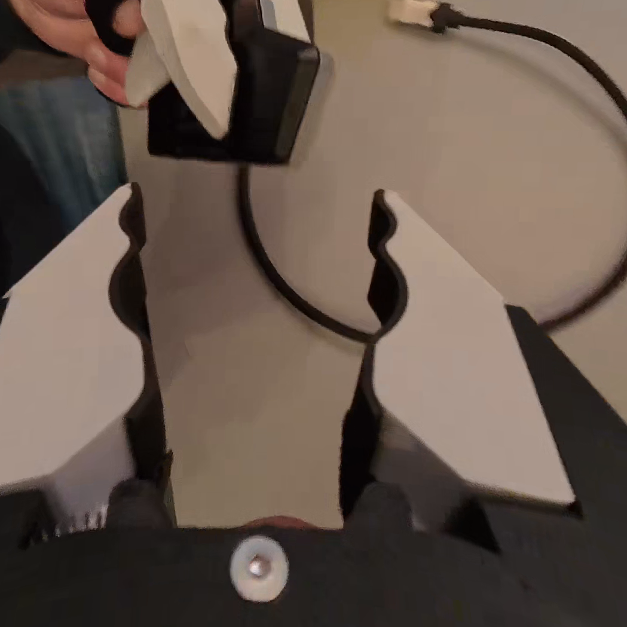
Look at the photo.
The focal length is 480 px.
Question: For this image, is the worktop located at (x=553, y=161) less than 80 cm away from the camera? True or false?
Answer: True.

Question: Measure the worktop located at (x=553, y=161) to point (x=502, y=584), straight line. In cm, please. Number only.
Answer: 35.2

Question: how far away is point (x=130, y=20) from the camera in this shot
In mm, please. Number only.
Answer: 163

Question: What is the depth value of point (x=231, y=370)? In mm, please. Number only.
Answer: 311

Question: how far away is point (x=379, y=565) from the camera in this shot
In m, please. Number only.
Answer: 0.056

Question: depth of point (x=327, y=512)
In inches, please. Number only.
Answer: 11.5

